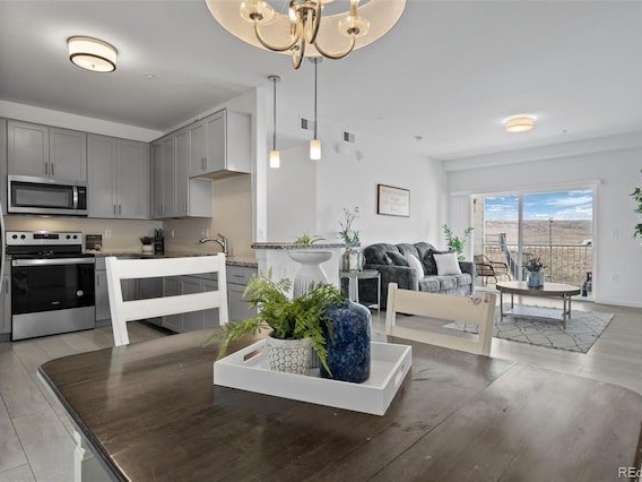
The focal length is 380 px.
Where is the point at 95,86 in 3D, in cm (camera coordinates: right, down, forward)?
(-223, -153, 382)

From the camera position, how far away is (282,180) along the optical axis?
5.89 m

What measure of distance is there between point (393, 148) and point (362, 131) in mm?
1003

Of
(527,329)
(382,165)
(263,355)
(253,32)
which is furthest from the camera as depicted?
(382,165)

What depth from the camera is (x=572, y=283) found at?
6598 mm

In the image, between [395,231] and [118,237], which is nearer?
[118,237]

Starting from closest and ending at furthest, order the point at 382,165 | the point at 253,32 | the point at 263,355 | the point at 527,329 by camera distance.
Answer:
the point at 263,355
the point at 253,32
the point at 527,329
the point at 382,165

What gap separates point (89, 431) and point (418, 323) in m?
4.28

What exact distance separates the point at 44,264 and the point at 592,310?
23.0ft

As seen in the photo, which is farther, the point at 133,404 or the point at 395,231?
the point at 395,231

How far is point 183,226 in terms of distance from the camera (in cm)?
529

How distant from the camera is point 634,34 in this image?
2.86 metres

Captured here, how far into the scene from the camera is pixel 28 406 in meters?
2.47

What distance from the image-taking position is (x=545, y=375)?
3.26 ft

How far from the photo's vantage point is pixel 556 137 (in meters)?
5.87

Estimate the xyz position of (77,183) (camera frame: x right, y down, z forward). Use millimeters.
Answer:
(-2875, -674, 4561)

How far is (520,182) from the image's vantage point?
22.6 ft

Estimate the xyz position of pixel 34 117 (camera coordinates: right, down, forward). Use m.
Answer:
(-3.28, -1.42, 4.43)

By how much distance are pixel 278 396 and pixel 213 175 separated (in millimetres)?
3860

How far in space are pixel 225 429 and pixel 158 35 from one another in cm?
307

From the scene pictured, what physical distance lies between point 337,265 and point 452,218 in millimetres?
5440

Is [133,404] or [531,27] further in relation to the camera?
[531,27]

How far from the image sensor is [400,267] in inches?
203
